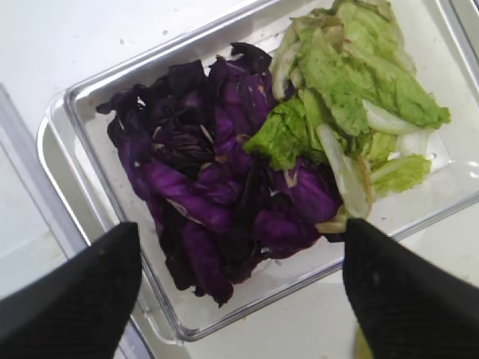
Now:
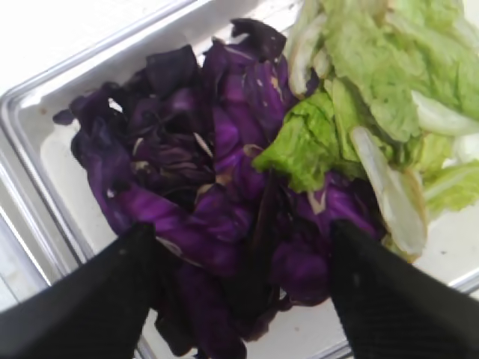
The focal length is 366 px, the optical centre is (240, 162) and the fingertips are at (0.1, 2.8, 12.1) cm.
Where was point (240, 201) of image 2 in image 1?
[233, 176]
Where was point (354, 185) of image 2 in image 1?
[319, 168]
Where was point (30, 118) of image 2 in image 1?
[82, 107]
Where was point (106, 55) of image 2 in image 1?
[140, 64]
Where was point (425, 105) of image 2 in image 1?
[373, 111]
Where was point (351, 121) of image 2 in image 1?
[317, 120]
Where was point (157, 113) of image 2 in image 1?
[173, 108]
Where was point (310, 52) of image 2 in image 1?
[288, 69]
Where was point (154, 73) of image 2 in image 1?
[173, 79]
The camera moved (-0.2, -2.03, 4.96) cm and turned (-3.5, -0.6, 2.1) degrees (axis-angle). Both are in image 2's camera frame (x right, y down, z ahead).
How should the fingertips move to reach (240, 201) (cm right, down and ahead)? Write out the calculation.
Match in image 1: (233, 176)
Lens distortion: small
With the camera's turn undone = (233, 176) rotated by (3.5, 0.6, -2.1) degrees = (237, 154)
Shift in y = 154 - 201 = -47 px
Pixels from centre = 154 - 162 = -8 px
Depth = (focal length · move down - pixels from centre · move ahead) / shift = (366 · (-2.03) - (-8) · 4.96) / (-47) = (-742.98 - (-39.68)) / (-47) = -703.3 / (-47) = 15.0 cm
Right of the camera = (x - centre x) · depth / focal length = (240 - 240) · 15.0 / 366 = 0.0 cm
Down from the camera = (y - centre y) · depth / focal length = (201 - 162) · 15.0 / 366 = 1.6 cm
Offset = (right, down, depth) - fingertips = (0.0, 1.6, 15.0) - (0.1, 2.8, 12.1) = (-0.1, -1.2, 2.9) cm
Would the fingertips close on that exact spot? no
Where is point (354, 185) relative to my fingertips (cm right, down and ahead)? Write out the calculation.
Match in image 1: (319, 168)
Lens distortion: small
With the camera's turn undone = (319, 168) rotated by (3.5, 0.6, -2.1) degrees = (323, 143)
Shift in y = 143 - 185 = -42 px
Pixels from centre = 143 - 162 = -19 px
Depth = (focal length · move down - pixels from centre · move ahead) / shift = (366 · (-2.03) - (-19) · 4.96) / (-42) = (-742.98 - (-94.24)) / (-42) = -648.74 / (-42) = 15.4 cm
Right of the camera = (x - centre x) · depth / focal length = (354 - 240) · 15.4 / 366 = 4.8 cm
Down from the camera = (y - centre y) · depth / focal length = (185 - 162) · 15.4 / 366 = 1.0 cm
Offset = (right, down, depth) - fingertips = (4.8, 1.0, 15.4) - (0.1, 2.8, 12.1) = (4.7, -1.8, 3.3) cm
Would the fingertips close on that exact spot? no
